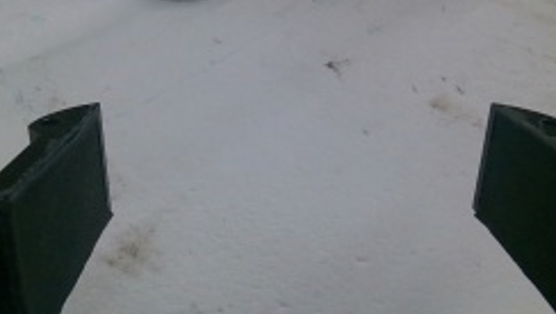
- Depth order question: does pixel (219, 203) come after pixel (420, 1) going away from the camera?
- no
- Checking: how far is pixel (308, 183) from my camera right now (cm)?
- approximately 18.7 cm
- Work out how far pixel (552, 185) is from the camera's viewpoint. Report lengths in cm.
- approximately 8.8 cm
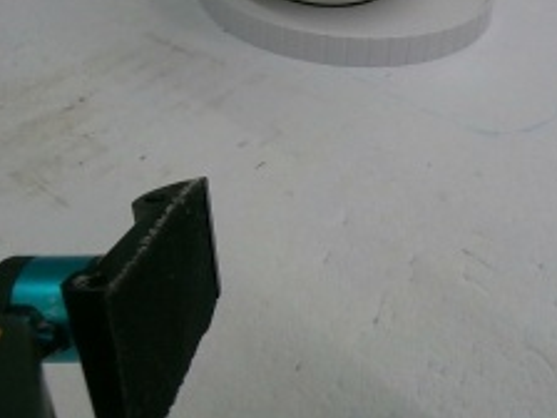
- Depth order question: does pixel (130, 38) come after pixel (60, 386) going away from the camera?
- yes
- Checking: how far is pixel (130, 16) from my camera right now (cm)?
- approximately 29.5 cm
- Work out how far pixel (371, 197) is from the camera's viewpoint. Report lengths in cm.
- approximately 19.8 cm
